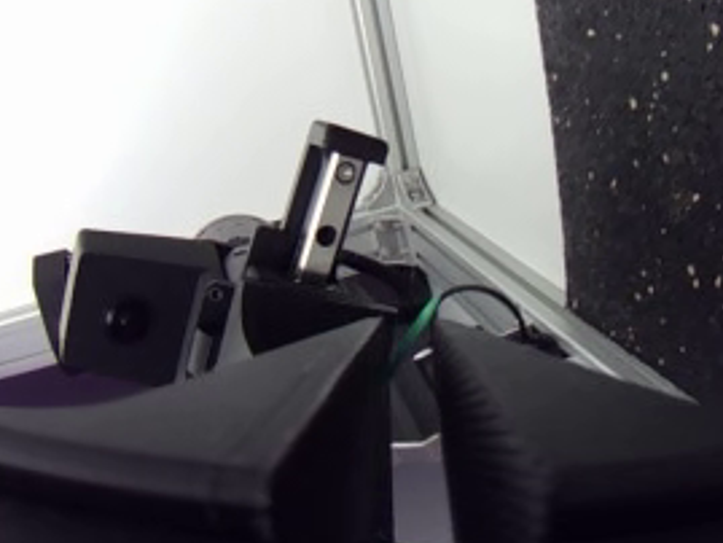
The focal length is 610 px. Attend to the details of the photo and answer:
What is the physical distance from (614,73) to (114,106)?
586 mm

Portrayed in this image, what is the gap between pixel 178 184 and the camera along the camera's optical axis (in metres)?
0.75

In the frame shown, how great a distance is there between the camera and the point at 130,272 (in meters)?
0.19

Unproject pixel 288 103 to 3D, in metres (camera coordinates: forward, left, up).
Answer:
(0.749, 0.094, 0.210)

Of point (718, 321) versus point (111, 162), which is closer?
point (718, 321)

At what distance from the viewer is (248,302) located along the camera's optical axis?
167 millimetres

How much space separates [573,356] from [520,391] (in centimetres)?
41.8

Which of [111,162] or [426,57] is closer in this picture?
[426,57]

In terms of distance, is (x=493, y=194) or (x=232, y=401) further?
(x=493, y=194)

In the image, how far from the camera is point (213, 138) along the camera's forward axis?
0.74 m

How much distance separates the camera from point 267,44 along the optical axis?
712 millimetres

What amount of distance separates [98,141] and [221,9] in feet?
0.73

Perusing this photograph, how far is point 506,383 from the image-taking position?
0.07 meters

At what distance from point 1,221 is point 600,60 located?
720 millimetres

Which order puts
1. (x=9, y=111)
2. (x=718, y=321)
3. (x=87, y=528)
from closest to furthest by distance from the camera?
(x=87, y=528)
(x=718, y=321)
(x=9, y=111)

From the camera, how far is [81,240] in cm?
19.1

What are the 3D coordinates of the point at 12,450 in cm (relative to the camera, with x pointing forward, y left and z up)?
(4.1, 2.8, -1.5)

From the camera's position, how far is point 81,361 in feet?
0.64

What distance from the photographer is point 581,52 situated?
0.35 meters

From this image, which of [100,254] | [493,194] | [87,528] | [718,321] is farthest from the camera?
[493,194]

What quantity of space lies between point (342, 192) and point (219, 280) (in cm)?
5.1

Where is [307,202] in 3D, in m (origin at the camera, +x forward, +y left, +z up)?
(0.187, 0.017, 0.021)

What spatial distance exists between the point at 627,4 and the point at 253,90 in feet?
1.73
